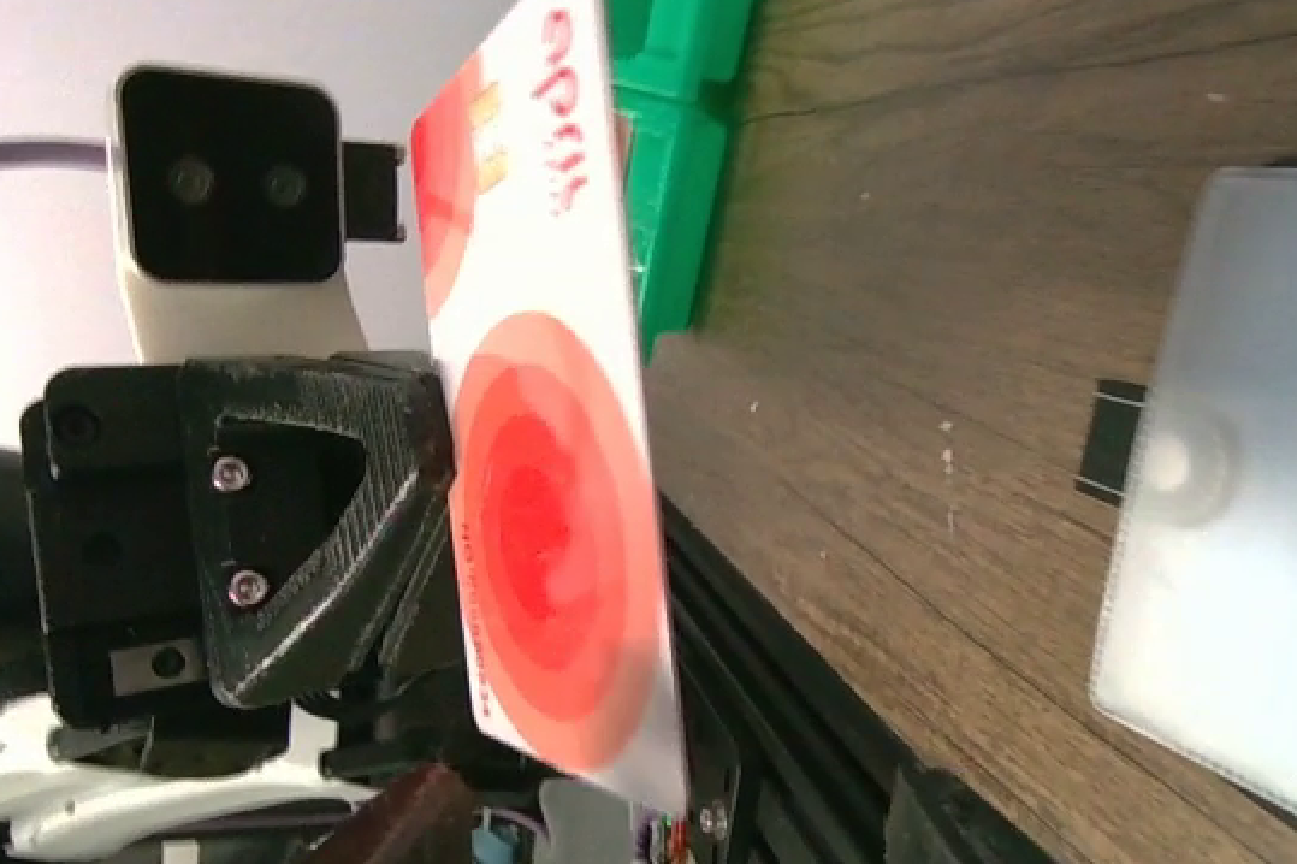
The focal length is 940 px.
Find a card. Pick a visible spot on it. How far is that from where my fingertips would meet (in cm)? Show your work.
Where the fingertips would meet: pixel (682, 822), depth ≈ 9.5 cm
Card: pixel (513, 148), depth ≈ 10.2 cm
Ahead = object depth - fingertip depth = 10.2 - 9.5 = 0.7 cm
Right of the fingertips ≈ -1.8 cm
Down from the fingertips ≈ -7.1 cm
Straight-line distance = √(ahead² + right² + down²) = √(0.7² + (-1.8)² + (-7.1)²) = 7.4 cm
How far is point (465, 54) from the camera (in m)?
0.634
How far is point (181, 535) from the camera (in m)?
0.185
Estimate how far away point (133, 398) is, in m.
0.174
